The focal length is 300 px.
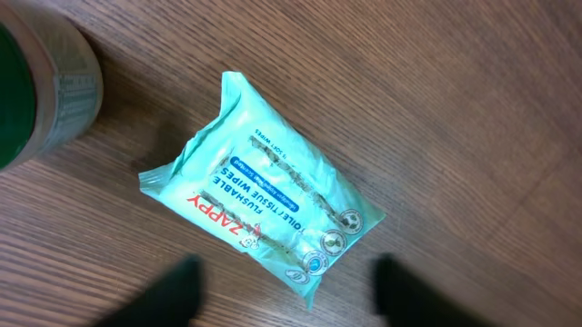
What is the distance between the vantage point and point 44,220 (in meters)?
0.16

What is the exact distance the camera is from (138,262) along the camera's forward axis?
18.1 centimetres

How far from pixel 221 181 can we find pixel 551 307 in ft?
1.13

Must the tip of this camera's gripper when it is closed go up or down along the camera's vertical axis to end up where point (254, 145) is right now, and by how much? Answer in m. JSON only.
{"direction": "up", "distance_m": 0.042}

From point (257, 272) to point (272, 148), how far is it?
103mm

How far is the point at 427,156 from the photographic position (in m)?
0.20

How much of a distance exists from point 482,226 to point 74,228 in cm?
28.3

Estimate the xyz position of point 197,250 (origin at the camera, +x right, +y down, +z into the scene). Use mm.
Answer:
(-60, 54, 187)

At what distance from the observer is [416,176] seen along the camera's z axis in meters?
0.20

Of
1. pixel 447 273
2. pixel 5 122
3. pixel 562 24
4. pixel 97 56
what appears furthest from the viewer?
pixel 447 273

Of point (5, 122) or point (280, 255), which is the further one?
point (280, 255)

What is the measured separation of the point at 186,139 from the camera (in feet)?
0.54

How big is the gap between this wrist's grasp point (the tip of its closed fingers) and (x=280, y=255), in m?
0.06

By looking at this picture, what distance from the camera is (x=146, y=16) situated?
144mm

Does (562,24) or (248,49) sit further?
(562,24)

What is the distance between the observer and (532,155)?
8.74 inches

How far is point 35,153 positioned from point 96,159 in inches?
2.08

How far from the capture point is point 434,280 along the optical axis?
0.24 metres

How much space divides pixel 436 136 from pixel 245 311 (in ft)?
0.59

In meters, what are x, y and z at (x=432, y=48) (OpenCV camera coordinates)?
(0.086, -0.071, 0.180)

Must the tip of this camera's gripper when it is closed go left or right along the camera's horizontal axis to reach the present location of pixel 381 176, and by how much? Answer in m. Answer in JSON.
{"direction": "right", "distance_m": 0.061}

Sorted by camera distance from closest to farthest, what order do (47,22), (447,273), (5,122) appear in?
(5,122)
(47,22)
(447,273)

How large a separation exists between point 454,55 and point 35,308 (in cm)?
29.9

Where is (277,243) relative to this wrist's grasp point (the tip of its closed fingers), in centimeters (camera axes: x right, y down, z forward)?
(-0.6, 0.7, 5.5)

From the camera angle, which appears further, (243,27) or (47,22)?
(243,27)

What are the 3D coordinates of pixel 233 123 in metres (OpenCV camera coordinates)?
(-0.027, -0.019, 0.134)

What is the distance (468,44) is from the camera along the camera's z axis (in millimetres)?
184
